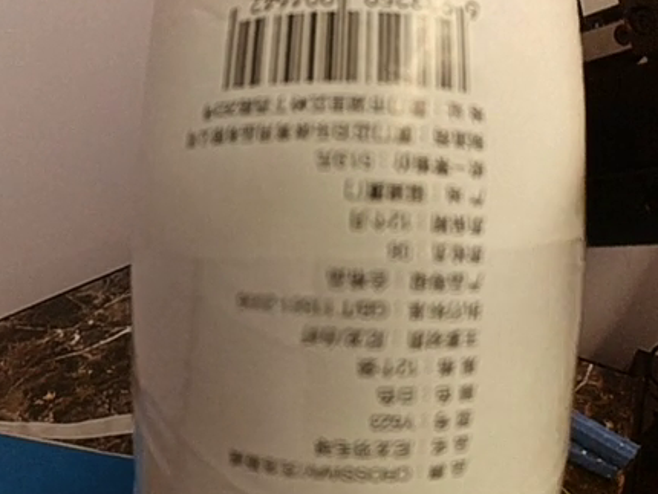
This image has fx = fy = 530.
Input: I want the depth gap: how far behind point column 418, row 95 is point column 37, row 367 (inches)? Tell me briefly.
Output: Looks like 18.4 in.
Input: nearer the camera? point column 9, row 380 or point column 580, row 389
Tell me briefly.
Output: Point column 9, row 380 is in front.
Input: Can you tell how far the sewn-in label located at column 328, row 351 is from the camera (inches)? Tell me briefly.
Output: I don't see the sewn-in label anywhere in the frame.
